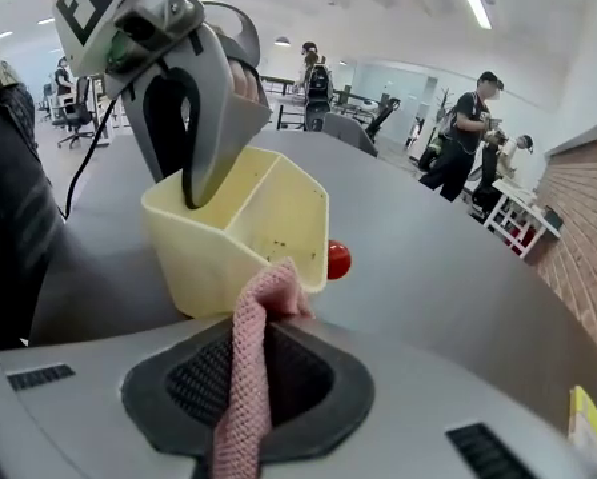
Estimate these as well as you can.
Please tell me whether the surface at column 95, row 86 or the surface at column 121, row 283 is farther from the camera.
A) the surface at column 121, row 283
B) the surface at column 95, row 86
B)
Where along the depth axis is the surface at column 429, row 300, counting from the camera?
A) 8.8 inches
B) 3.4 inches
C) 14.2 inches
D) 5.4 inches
A)
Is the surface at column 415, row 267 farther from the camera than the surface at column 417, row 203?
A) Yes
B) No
B)
